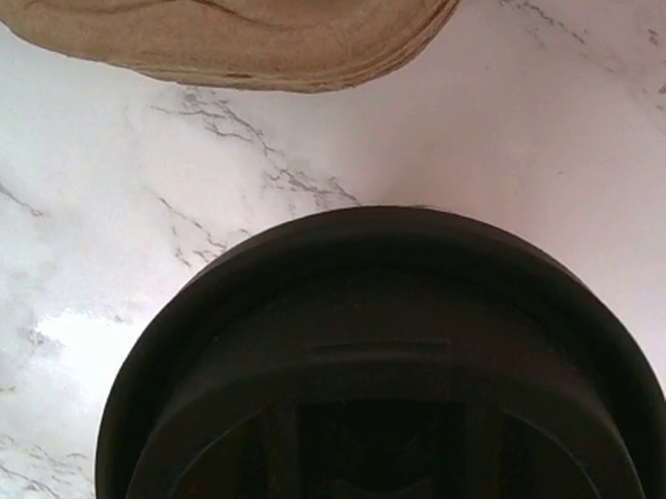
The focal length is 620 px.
Tell me the depth offset from the spot at 285,394 to the spot at 2,360. (in centimeters) Roughly is fine. Just the number.
16
what depth is the spot at 528,366 at
(in centimeters) Roughly is fine. Just the number.
7
Relative to the spot at 547,422, how far back does the spot at 7,328 sit? (in centimeters) Roughly is fine. Just the number.
15
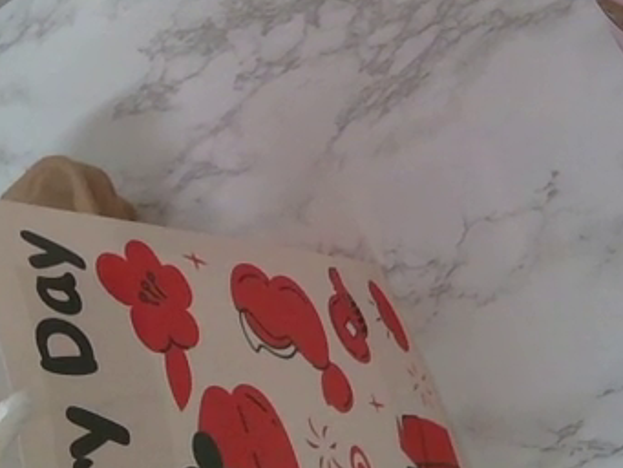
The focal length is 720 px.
Tell me the depth offset from the spot at 201,265 to the spot at 335,218. (in centimeters) Roughly is fine. Just the number.
17
what depth is the spot at 203,46 at
(in centimeters) Roughly is fine. Just the number.
51
Relative to the spot at 139,452, how far back does the spot at 377,174 sit? (in centimeters) Roughly is fine. Just the number.
23
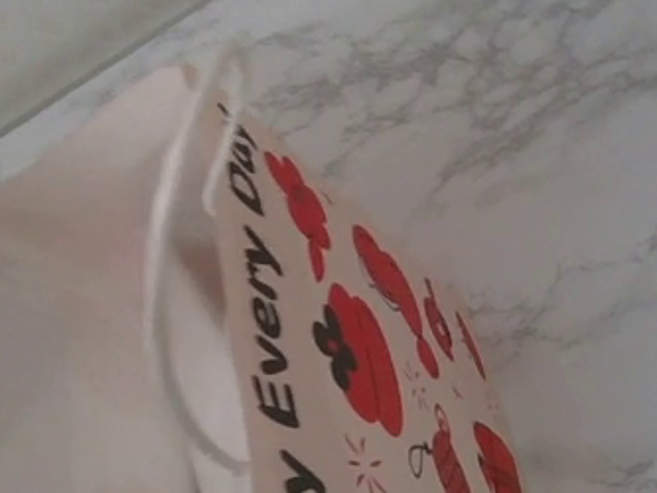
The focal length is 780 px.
Tell me the depth offset from the spot at 56,385 to the spot at 490,188. (in centimeters) Roughly is fine. Just the number.
19
what depth is the spot at 251,255 at
(in centimeters) Roughly is fine. Just the number.
23
Relative to the spot at 308,401, how far back does the spot at 535,107 sit? (in centimeters) Roughly is fine. Just the number.
27
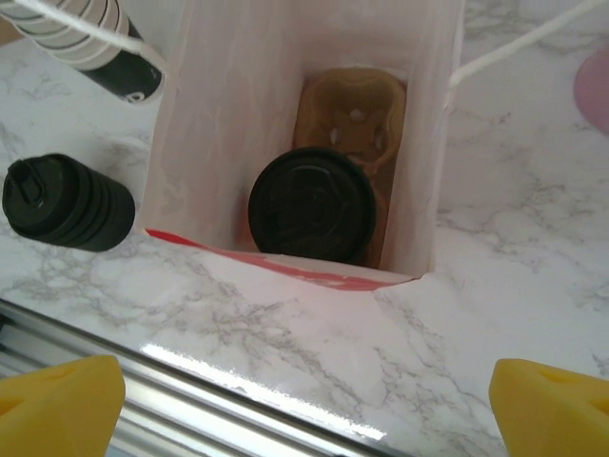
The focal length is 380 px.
Tell me the depth offset from the spot at 385,365 to the spot at 78,290. (in centimeters) Roughly is fine. Just the number.
6
what depth is the spot at 526,432 at
(in centimeters) Roughly is fine. Just the number.
8
Relative to the spot at 191,123, how far back does the spot at 123,245 sit? (in centimeters) Roughly is fine. Just the number.
25
